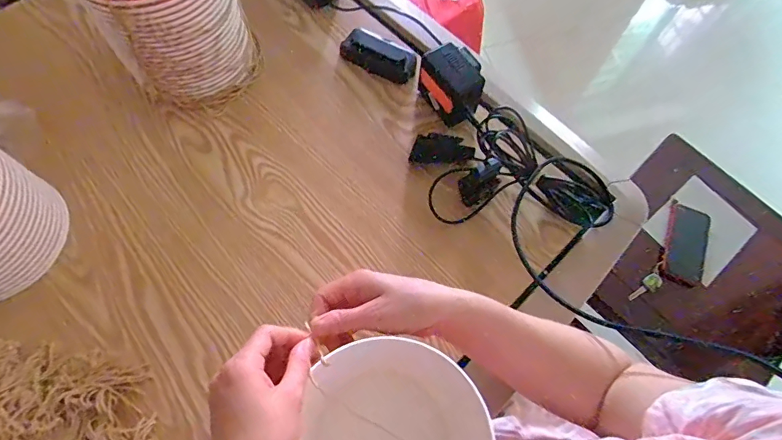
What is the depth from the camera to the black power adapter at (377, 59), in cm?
63.1
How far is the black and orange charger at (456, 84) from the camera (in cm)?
58.4
